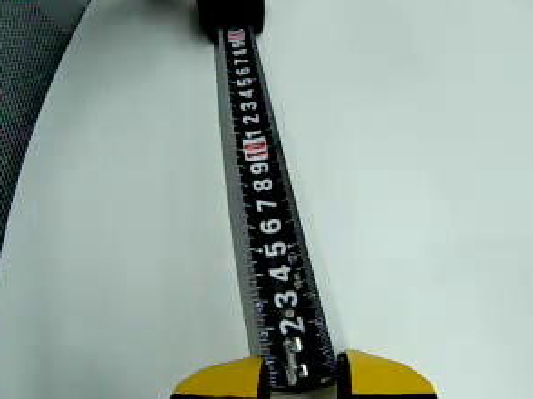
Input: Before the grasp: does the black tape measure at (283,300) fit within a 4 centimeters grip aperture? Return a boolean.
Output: True
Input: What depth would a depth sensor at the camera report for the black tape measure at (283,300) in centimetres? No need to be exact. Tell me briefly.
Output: Close to 13 centimeters.
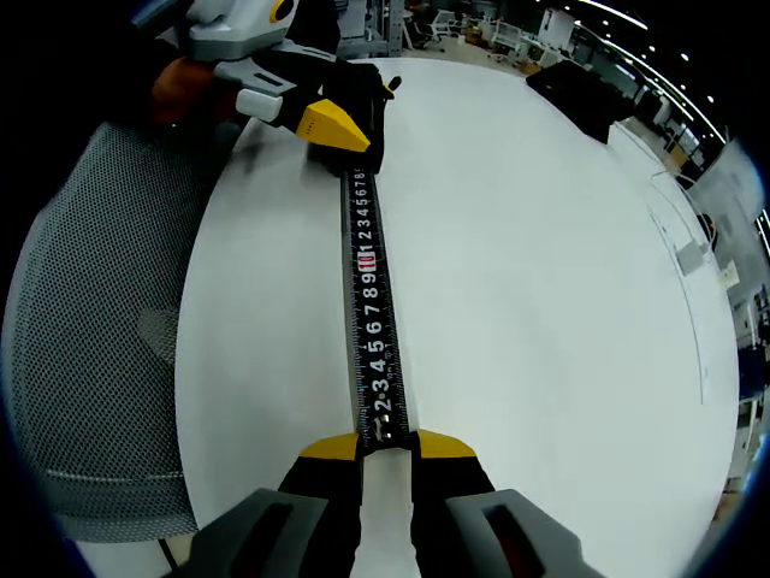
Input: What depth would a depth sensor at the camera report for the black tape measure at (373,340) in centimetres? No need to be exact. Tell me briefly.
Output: Close to 12 centimeters.
